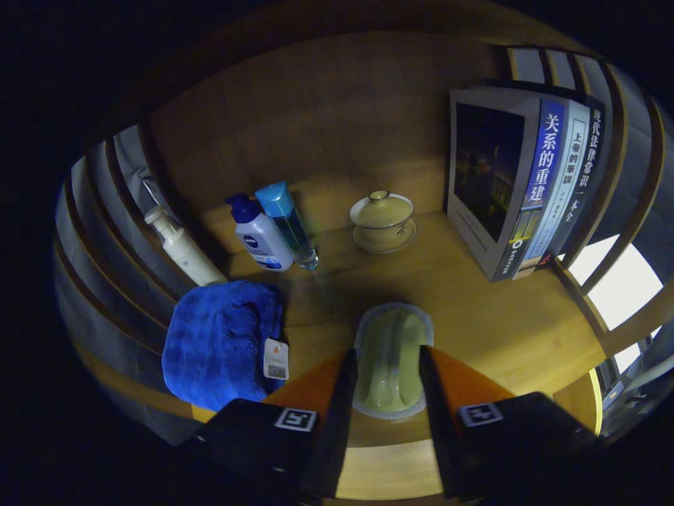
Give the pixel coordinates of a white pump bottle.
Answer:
[182, 245]

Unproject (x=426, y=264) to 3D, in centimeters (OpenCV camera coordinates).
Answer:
(11.7, 1.7, 28.6)

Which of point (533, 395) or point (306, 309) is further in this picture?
point (306, 309)

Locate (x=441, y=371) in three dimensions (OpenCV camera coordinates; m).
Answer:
(0.051, 0.072, 0.096)

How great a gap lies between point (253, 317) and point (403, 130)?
0.313 m

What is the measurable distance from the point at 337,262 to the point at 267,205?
0.140 m

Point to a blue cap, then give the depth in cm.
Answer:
[241,209], 26.6 cm

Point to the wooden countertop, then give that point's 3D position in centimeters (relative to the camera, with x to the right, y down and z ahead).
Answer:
(492, 316), at (16.7, 8.1, 20.1)

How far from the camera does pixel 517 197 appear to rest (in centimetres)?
15.2

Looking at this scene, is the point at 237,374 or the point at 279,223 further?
the point at 279,223

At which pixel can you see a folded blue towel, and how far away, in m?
(222, 345), 0.185 m

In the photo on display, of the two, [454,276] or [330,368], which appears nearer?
[330,368]

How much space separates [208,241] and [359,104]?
362 millimetres

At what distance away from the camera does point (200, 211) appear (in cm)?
34.3

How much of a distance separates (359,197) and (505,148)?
230mm

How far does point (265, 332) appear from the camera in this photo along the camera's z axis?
21.7 cm

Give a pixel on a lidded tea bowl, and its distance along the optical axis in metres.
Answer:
[383,220], 0.275 metres

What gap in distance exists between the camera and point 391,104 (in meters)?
0.232

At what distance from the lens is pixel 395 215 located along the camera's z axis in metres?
0.275

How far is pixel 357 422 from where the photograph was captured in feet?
0.525

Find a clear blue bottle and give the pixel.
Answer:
[289,222]

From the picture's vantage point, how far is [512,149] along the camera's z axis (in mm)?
135

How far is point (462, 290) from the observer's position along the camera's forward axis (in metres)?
0.240
